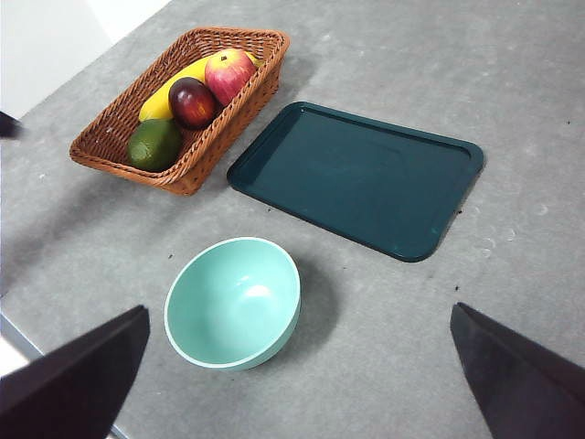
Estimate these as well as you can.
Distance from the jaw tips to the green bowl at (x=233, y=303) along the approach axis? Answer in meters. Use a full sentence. In the pointing direction, the distance still to close between the jaws and the green bowl at (x=233, y=303) is 0.240 meters.
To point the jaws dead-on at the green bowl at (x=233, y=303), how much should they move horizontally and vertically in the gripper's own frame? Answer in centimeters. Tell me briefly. Shift 6.5 centimeters left and 15.0 centimeters down.
